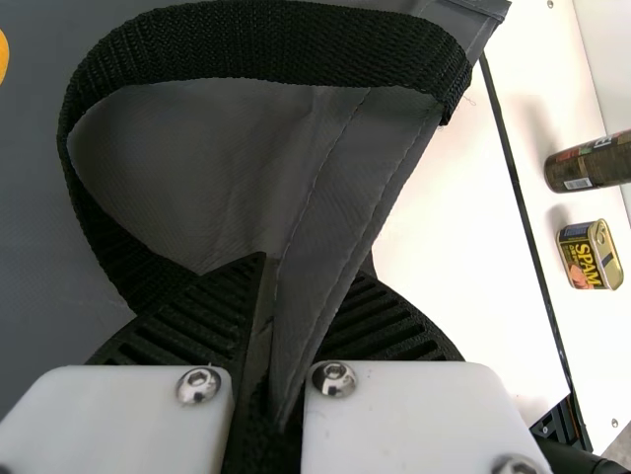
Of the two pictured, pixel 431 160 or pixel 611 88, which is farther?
pixel 611 88

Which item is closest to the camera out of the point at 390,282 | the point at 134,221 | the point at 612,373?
the point at 134,221

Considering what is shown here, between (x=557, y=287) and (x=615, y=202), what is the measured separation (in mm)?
253

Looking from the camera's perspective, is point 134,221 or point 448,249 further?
point 448,249

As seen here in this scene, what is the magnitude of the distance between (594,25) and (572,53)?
0.069 meters

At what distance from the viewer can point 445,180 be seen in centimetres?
45.5

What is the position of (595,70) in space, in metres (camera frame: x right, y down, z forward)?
(0.500, -0.287, 0.681)

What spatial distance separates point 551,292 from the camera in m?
0.539

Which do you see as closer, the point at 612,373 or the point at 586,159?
the point at 586,159

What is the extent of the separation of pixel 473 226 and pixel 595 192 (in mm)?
329

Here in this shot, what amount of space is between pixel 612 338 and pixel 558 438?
0.687ft

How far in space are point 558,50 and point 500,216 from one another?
13.77 inches

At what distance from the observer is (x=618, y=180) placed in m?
0.483

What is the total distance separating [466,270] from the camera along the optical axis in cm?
45.5

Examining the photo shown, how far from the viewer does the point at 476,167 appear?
1.598 ft

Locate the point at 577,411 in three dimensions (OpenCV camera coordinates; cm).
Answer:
(37.4, 25.7, 54.4)

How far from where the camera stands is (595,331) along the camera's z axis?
58.7 centimetres

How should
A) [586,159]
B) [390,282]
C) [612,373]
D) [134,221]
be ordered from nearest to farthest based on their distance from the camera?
1. [134,221]
2. [390,282]
3. [586,159]
4. [612,373]

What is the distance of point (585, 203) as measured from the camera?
61.4cm

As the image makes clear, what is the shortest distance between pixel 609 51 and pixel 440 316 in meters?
0.596

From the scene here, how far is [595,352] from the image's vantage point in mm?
582

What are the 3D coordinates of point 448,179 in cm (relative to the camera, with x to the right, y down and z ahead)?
(15.8, -6.1, 45.7)

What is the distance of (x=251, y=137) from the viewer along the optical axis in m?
0.209
